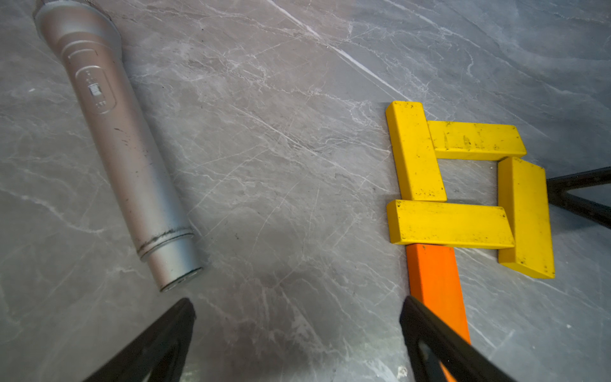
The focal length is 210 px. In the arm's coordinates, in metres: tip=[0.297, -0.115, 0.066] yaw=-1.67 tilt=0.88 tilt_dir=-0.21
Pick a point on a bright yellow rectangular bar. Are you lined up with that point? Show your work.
Bright yellow rectangular bar: at (523, 186)
Where the gripper would land, going straight down: (289, 300)
Error right in the picture ≈ 0.194 m
Error up in the picture ≈ 0.080 m
Picture right, in the arm's axes = (cos(yaw), sin(yaw)) = (cos(-1.67), sin(-1.67)) = (-0.099, -0.995)
Picture up, in the arm's axes = (-sin(yaw), cos(yaw)) = (0.995, -0.099)
Move = error right × picture right + error up × picture up = 0.194 × (-0.099, -0.995) + 0.080 × (0.995, -0.099) = (0.060, -0.201) m
Target = tip + move = (0.297, -0.115) + (0.060, -0.201) = (0.357, -0.316) m
Distance to move = √(0.060² + (-0.201)²) = 0.210 m
Lined up (within 0.02 m)? 0.210 ≥ 0.02, so no
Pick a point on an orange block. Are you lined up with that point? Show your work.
Orange block: at (436, 288)
Where the gripper would land, going straight down: (289, 300)
Error right in the picture ≈ 0.098 m
Error up in the picture ≈ 0.007 m
Picture right, in the arm's axes = (cos(yaw), sin(yaw)) = (cos(-1.67), sin(-1.67)) = (-0.099, -0.995)
Picture up, in the arm's axes = (-sin(yaw), cos(yaw)) = (0.995, -0.099)
Move = error right × picture right + error up × picture up = 0.098 × (-0.099, -0.995) + 0.007 × (0.995, -0.099) = (-0.003, -0.098) m
Target = tip + move = (0.297, -0.115) + (-0.003, -0.098) = (0.294, -0.213) m
Distance to move = √((-0.003)² + (-0.098)²) = 0.098 m
Lined up (within 0.02 m)? 0.098 ≥ 0.02, so no
